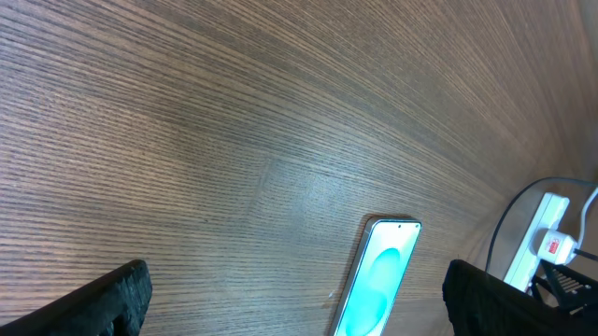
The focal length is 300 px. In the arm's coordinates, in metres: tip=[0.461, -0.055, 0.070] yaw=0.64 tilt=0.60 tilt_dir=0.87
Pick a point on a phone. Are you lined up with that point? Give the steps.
Phone: at (389, 239)
Going straight down, the gripper lands at: (211, 190)
Offset right in the image ≈ 0.142 m
Offset up in the image ≈ -0.074 m
Image right, in the arm's axes = (cos(yaw), sin(yaw)) = (cos(0.64), sin(0.64)) = (0.802, 0.597)
Image up, in the arm's axes = (-sin(yaw), cos(yaw)) = (-0.597, 0.802)
Move = offset right × image right + offset up × image up = 0.142 × (0.802, 0.597) + (-0.074) × (-0.597, 0.802) = (0.158, 0.025) m
New position = tip + move = (0.461, -0.055) + (0.158, 0.025) = (0.619, -0.030) m
Length of the move = √(0.158² + 0.025²) = 0.160 m
Lined up (within 0.02 m)? 0.160 ≥ 0.02, so no
